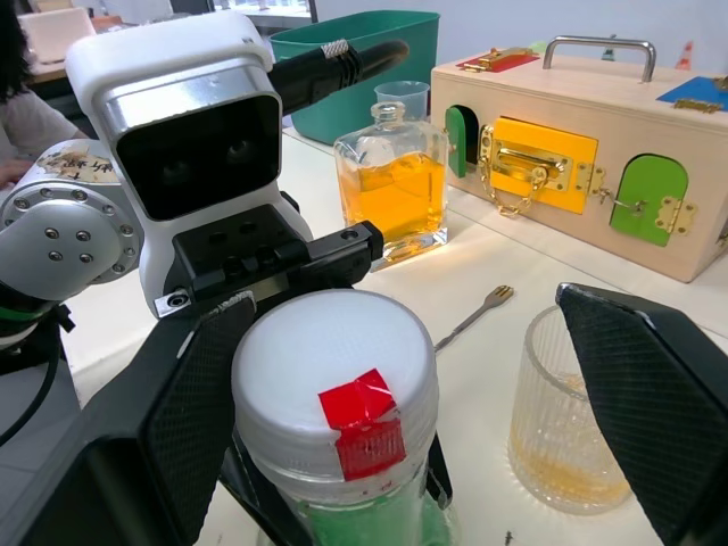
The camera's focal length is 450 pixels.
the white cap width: 0.038 m
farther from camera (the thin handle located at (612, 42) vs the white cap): the thin handle
